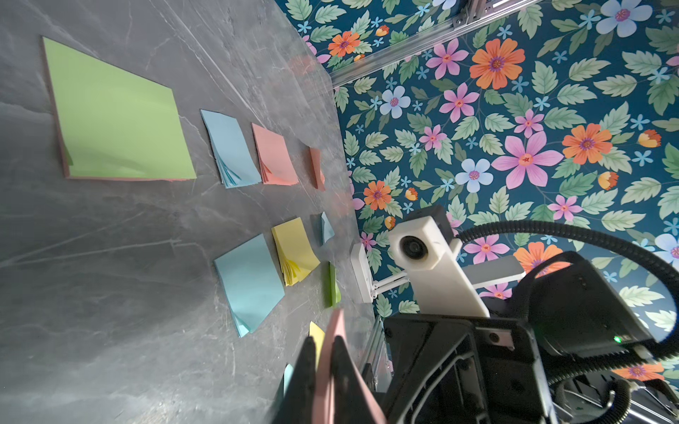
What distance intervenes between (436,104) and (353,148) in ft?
0.866

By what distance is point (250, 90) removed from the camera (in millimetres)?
320

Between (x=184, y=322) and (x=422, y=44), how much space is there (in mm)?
798

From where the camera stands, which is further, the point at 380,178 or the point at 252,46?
the point at 380,178

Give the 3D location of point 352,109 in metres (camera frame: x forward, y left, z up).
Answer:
(0.763, -0.077, 0.315)

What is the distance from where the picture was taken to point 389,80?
71.8 cm

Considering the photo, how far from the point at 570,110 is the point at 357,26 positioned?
553mm

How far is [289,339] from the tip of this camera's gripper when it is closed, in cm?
23.6

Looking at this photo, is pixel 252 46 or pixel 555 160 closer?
pixel 252 46

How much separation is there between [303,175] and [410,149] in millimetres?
428

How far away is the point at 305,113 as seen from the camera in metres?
0.485

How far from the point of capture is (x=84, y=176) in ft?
0.459

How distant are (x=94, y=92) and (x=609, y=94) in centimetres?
91.1

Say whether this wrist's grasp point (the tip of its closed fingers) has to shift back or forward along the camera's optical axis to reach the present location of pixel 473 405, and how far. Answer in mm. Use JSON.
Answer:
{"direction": "forward", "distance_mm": 47}

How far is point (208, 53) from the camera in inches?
10.19

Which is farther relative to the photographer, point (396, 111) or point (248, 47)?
point (396, 111)

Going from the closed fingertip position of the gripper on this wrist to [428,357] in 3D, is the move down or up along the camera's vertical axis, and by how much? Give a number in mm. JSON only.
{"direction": "down", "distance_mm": 27}

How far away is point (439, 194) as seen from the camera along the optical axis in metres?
0.697

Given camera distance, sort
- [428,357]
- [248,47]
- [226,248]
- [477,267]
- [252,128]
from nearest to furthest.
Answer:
[428,357] → [226,248] → [252,128] → [248,47] → [477,267]

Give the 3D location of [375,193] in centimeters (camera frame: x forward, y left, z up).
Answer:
(76.1, -15.1, 6.1)

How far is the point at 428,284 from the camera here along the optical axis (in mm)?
180

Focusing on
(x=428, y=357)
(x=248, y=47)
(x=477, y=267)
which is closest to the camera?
(x=428, y=357)

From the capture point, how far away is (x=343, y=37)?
60.9 cm

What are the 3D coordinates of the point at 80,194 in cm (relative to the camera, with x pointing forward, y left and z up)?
(13.8, 14.5, 1.0)

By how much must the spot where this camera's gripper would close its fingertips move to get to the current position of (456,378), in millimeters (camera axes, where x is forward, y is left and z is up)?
(51, -79, -45)

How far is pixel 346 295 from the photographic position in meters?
0.527

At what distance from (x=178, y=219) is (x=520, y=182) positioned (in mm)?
769
